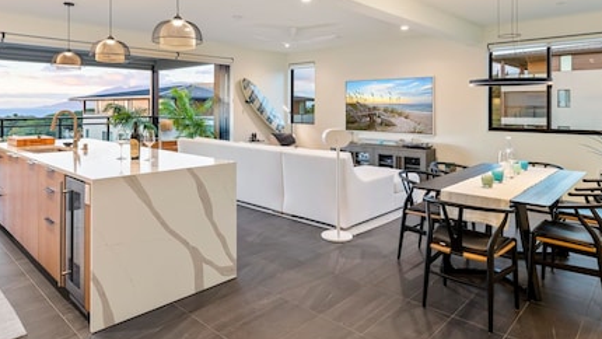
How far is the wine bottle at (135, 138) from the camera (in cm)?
334.2
